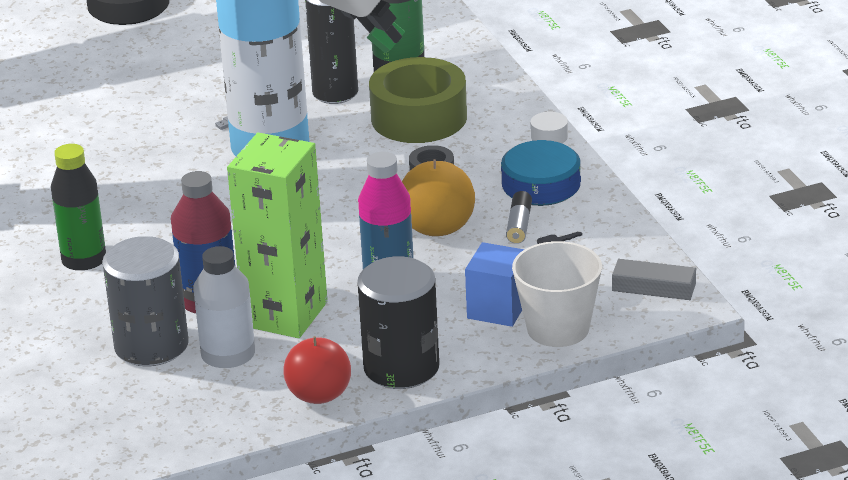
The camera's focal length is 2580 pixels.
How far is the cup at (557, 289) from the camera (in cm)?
260.5
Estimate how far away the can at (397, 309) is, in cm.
248.2
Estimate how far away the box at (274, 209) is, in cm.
261.9
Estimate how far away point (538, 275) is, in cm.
255.7
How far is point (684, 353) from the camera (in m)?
2.551
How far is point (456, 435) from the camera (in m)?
3.433
